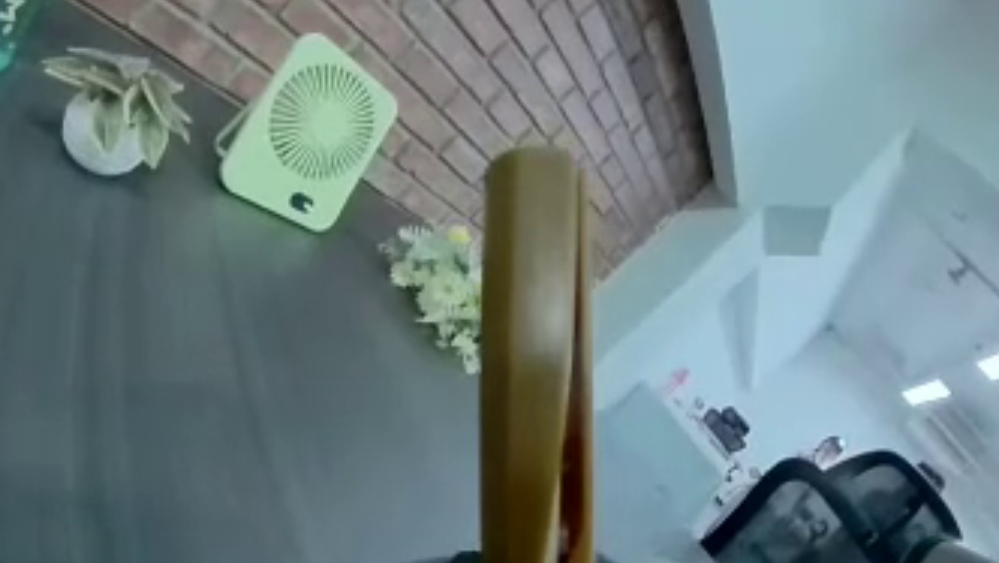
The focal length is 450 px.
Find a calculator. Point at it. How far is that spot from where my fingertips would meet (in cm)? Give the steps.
Where the fingertips would meet: pixel (569, 539), depth ≈ 11.0 cm
Calculator: pixel (540, 444), depth ≈ 8.4 cm
Ahead = object depth − fingertip depth = 8.4 − 11.0 = -2.6 cm
Right of the fingertips ≈ -0.8 cm
Down from the fingertips ≈ -3.2 cm
Total distance = √(ahead² + right² + down²) = √((-2.6)² + (-0.8)² + (-3.2)²) = 4.2 cm
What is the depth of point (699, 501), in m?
1.951
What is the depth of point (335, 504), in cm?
22.1
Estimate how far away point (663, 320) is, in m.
1.520
